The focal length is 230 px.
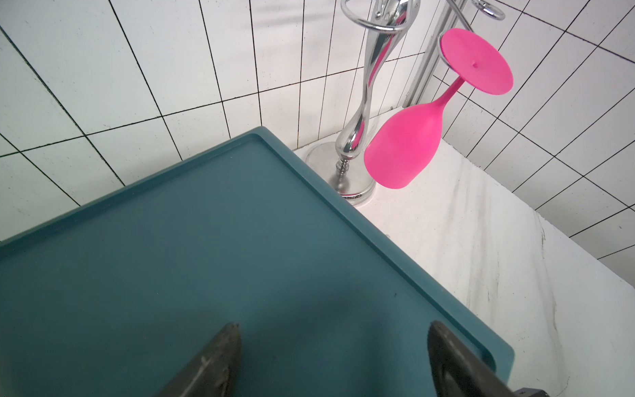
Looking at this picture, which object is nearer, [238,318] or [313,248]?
[238,318]

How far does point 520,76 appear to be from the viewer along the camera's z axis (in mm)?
436

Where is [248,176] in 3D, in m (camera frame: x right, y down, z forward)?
(-0.044, -0.013, 0.151)

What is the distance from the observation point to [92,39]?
0.227 meters

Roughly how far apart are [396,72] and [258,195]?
1.700ft

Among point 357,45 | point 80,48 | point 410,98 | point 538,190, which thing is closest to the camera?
point 80,48

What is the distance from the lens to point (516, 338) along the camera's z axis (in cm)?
32.3

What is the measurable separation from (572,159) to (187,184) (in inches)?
25.35

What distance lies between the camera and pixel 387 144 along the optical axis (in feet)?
0.949

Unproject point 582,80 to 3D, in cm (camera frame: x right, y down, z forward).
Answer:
(45.7, -19.2, 37.4)

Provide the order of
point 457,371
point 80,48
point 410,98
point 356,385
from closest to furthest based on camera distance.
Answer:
point 457,371
point 356,385
point 80,48
point 410,98

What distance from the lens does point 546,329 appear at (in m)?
0.336

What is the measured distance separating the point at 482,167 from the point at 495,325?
1.224 feet

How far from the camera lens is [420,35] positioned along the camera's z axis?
494 millimetres

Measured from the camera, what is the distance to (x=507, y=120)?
48.2 cm

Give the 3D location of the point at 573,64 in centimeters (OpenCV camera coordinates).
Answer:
(44.1, -21.7, 37.5)

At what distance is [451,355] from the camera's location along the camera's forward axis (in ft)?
0.234

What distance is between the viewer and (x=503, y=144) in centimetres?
50.6

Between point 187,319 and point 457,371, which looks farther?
point 187,319

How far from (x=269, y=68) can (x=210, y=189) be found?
0.273 meters

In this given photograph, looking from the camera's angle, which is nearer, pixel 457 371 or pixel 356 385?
pixel 457 371

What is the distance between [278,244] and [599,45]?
578mm

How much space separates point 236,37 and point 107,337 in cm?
31.5
